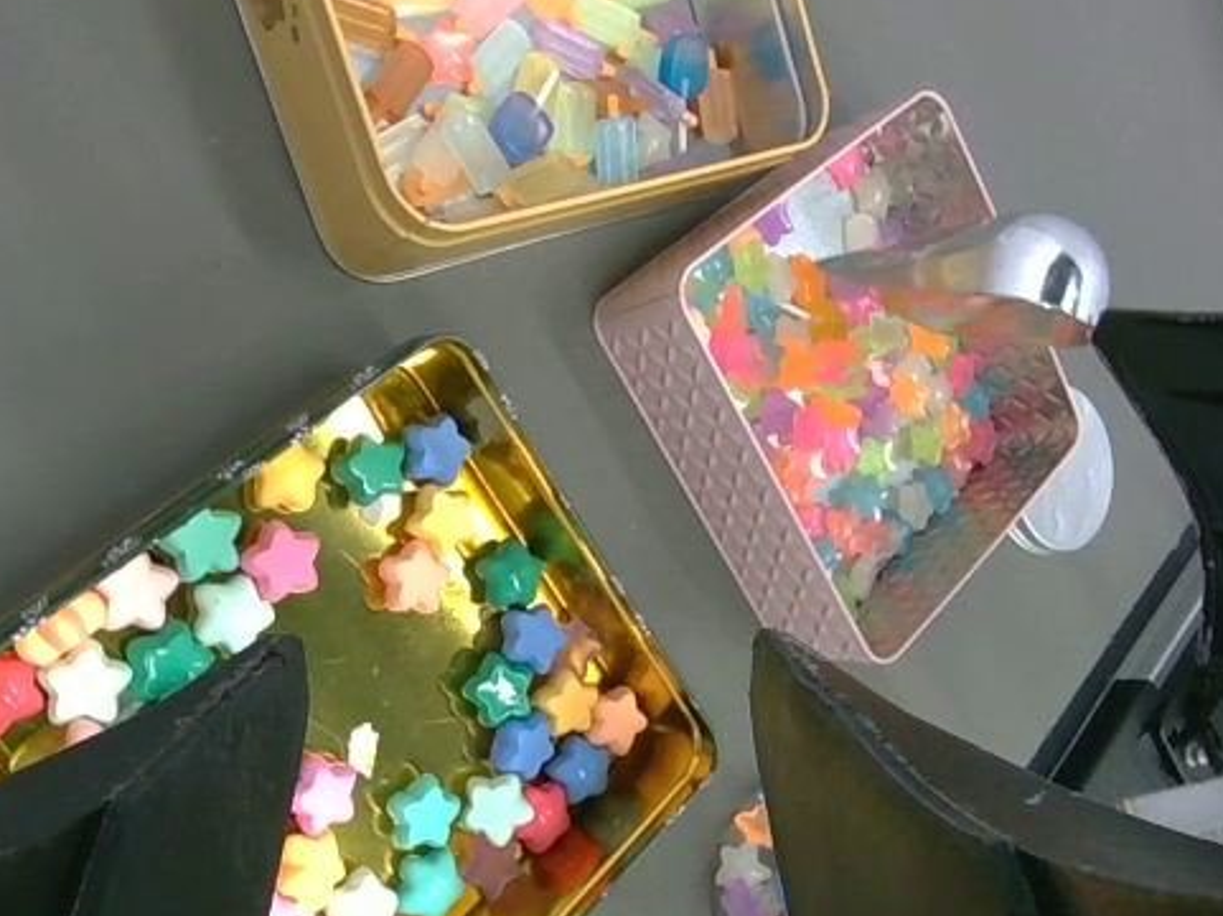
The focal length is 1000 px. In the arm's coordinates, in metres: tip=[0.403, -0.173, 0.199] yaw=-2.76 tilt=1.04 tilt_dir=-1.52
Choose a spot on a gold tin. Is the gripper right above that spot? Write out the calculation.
Gold tin: pixel (390, 670)
Where the gripper would land: (255, 638)
Offset right in the picture ≈ 0.042 m
Offset up in the picture ≈ -0.010 m
Picture right, in the arm's axes = (cos(yaw), sin(yaw)) = (cos(-2.76), sin(-2.76)) = (-0.928, -0.372)
Picture up, in the arm's axes = (-sin(yaw), cos(yaw)) = (0.372, -0.928)
Move = offset right × picture right + offset up × picture up = 0.042 × (-0.928, -0.372) + (-0.010) × (0.372, -0.928) = (-0.043, -0.006) m
Target = tip + move = (0.403, -0.173) + (-0.043, -0.006) = (0.360, -0.179) m
Distance to move = √((-0.043)² + (-0.006)²) = 0.043 m
Lined up (within 0.02 m)? 0.043 ≥ 0.02, so no
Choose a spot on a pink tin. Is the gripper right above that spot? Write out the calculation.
Pink tin: pixel (893, 179)
Where the gripper would land: (255, 638)
Offset right in the picture ≈ 0.268 m
Offset up in the picture ≈ 0.196 m
Picture right, in the arm's axes = (cos(yaw), sin(yaw)) = (cos(-2.76), sin(-2.76)) = (-0.928, -0.372)
Picture up, in the arm's axes = (-sin(yaw), cos(yaw)) = (0.372, -0.928)
Move = offset right × picture right + offset up × picture up = 0.268 × (-0.928, -0.372) + 0.196 × (0.372, -0.928) = (-0.176, -0.282) m
Target = tip + move = (0.403, -0.173) + (-0.176, -0.282) = (0.227, -0.455) m
Distance to move = √((-0.176)² + (-0.282)²) = 0.332 m
Lined up (within 0.02 m)? 0.332 ≥ 0.02, so no
